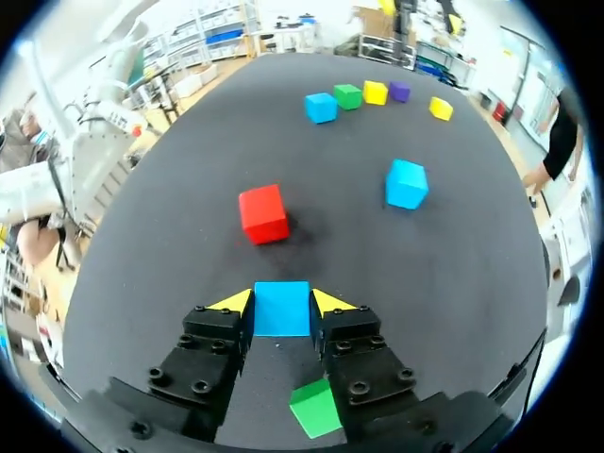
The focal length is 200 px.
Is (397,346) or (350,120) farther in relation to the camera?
(350,120)

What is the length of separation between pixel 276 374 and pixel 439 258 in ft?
0.519

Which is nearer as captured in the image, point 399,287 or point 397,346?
point 397,346

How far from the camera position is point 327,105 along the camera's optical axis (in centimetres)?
21.6

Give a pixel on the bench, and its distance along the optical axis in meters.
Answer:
(454,283), 0.121 meters

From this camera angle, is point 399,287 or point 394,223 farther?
point 394,223

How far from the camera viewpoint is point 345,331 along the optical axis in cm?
6.2

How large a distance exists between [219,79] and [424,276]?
341.2 cm

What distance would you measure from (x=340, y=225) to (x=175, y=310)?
15.2 centimetres

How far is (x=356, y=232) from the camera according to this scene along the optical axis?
155 mm

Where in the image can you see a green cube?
[314, 408]

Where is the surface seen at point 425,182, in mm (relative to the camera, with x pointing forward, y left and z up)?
(140, -116, 32)

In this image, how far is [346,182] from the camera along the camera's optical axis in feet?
0.595

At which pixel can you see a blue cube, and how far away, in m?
(280,314), 0.093 m

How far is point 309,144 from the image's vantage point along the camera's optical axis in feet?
0.697

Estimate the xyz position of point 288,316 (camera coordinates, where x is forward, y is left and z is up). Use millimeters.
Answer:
(93, 0, -49)

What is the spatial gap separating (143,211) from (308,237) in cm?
18.3

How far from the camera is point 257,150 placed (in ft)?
0.701

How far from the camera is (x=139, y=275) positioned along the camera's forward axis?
145mm

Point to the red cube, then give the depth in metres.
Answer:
(262, 213), 0.134 metres

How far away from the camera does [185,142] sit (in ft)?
0.791
